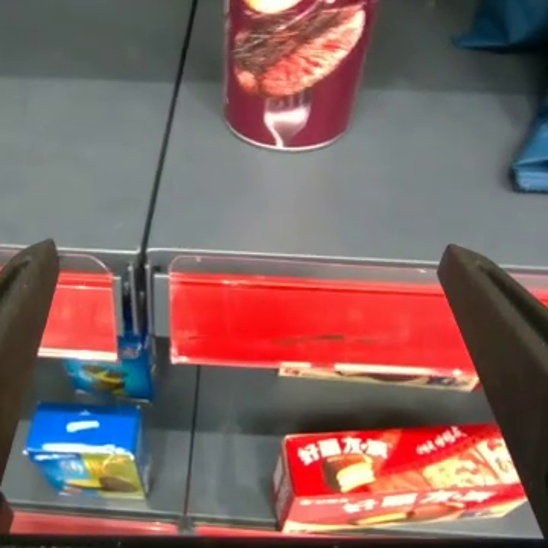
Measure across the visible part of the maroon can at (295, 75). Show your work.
True size ≈ 6.6 cm
Opposite edges: (226, 75), (360, 75)
Apparent size = 360 − 226 = 134 px
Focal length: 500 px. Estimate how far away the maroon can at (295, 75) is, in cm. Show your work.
Distance from the camera = focal length × true size / apparent size = 500 × 6.6 / 134 = 24.6 cm
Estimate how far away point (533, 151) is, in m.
0.239
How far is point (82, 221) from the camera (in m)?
0.231
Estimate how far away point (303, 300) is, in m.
0.210
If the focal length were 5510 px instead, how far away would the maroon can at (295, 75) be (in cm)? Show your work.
Distance from the camera = focal length × true size / apparent size = 5510 × 6.6 / 134 = 271.4 cm
